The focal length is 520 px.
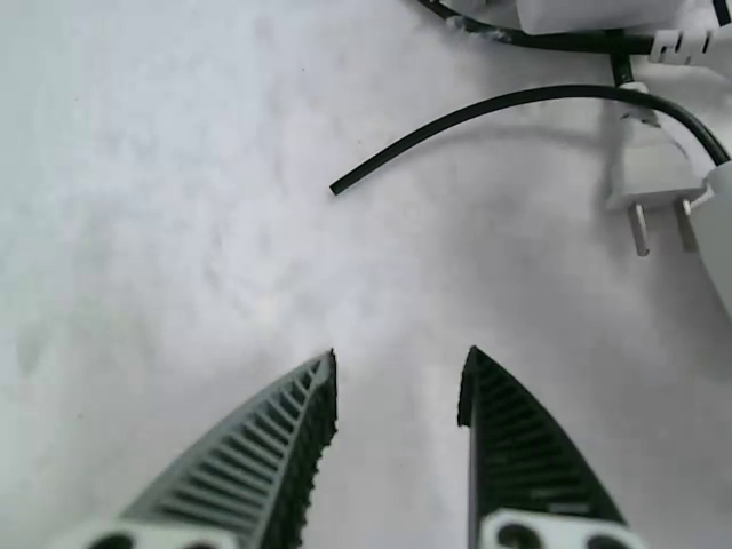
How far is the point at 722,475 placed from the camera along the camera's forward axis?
5.03 inches

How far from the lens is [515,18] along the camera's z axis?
6.73 inches

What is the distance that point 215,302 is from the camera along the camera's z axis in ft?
0.54

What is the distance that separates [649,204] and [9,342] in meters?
0.21

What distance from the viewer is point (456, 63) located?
0.17 m

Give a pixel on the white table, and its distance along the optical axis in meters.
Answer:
[173,229], 0.175 meters

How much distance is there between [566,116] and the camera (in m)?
0.16

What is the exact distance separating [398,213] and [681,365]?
88 mm

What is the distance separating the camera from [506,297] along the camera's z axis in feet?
0.49

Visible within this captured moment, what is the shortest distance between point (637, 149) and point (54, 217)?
7.65 inches

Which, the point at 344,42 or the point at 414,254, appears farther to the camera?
the point at 344,42

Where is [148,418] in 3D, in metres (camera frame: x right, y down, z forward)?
(-0.067, 0.044, 0.160)

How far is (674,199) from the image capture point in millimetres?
145

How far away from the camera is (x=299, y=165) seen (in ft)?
0.56

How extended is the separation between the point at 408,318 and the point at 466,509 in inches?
2.09

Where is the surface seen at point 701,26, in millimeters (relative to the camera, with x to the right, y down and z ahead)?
(103, -76, 158)

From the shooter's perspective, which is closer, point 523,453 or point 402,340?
point 523,453

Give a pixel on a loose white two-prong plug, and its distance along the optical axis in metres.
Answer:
[654, 197], 0.144 metres
